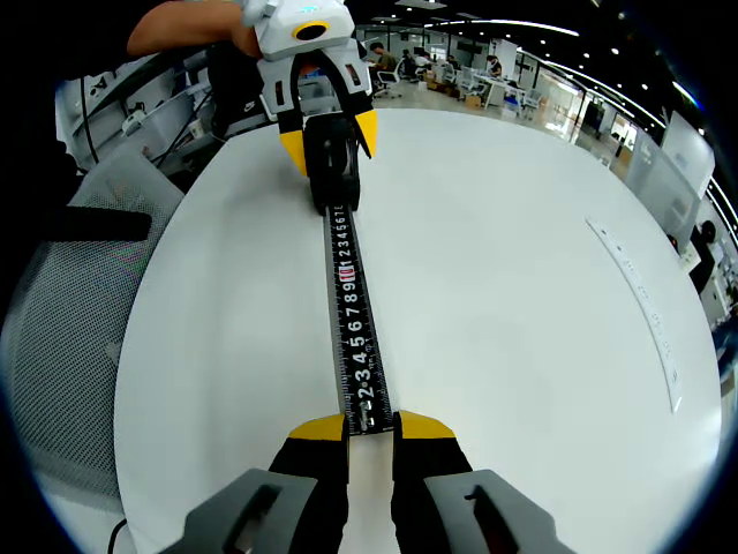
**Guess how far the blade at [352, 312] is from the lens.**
15.0 cm

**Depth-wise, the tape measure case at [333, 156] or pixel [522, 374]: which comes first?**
Pixel [522, 374]

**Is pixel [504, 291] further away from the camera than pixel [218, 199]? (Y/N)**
N

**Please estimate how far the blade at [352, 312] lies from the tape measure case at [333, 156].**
13.6 cm

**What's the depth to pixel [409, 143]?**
31.4 cm

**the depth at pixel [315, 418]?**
12.6 cm

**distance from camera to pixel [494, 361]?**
14.3 cm

